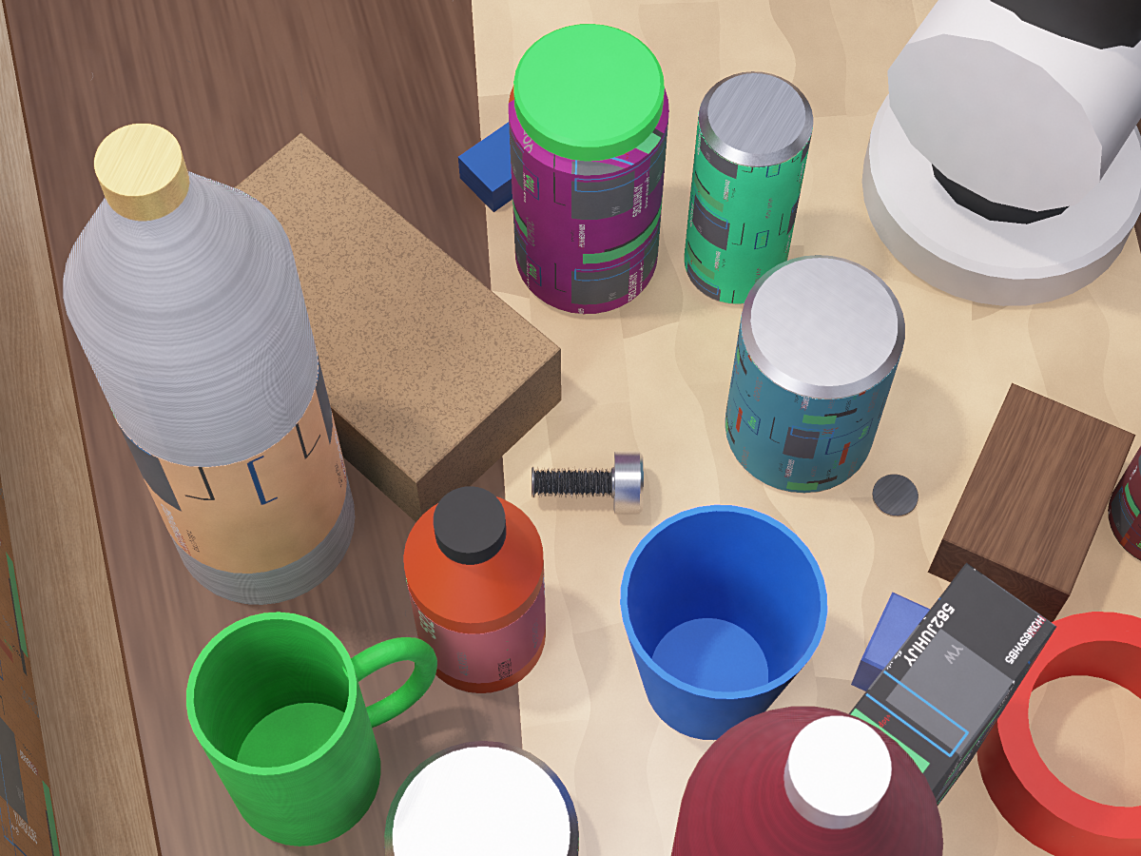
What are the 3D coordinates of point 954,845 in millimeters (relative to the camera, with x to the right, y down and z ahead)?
(173, 188, 878)

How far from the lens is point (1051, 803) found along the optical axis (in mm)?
837

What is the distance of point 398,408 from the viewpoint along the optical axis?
91.3 centimetres

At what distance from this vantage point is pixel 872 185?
100.4cm

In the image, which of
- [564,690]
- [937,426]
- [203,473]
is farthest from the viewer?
[937,426]

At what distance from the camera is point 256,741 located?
89.5cm

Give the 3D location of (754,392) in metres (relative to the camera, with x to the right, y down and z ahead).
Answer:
(0.084, -0.016, 0.887)

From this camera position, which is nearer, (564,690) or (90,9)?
(564,690)

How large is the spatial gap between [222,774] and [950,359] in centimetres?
42.3

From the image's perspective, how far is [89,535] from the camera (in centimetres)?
197.0

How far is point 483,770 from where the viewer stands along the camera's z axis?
857 millimetres

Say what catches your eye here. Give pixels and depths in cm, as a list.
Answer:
- cup (720, 615): 91.8 cm

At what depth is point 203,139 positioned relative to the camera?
3.438 feet

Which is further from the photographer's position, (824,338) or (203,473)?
(824,338)

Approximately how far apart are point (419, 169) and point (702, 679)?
1.051 ft

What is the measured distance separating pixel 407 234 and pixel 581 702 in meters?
0.244

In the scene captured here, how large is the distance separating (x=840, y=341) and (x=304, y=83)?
1.193 feet

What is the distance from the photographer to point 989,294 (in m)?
0.989
